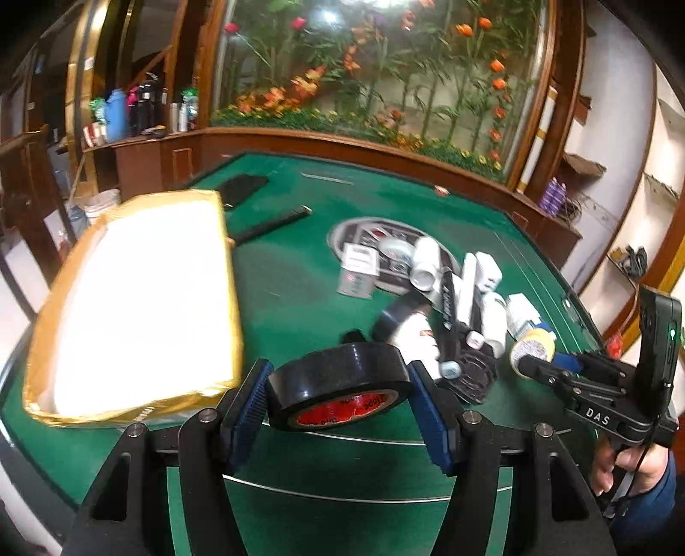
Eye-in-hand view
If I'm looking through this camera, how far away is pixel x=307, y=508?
About 122 mm
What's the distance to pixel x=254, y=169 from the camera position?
About 544 mm
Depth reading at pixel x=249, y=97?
About 1050 mm
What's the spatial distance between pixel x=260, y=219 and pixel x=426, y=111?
About 1244 mm
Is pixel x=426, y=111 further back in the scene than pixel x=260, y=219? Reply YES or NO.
YES
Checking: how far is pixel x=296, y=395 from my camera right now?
About 83 mm
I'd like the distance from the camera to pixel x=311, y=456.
About 151 mm
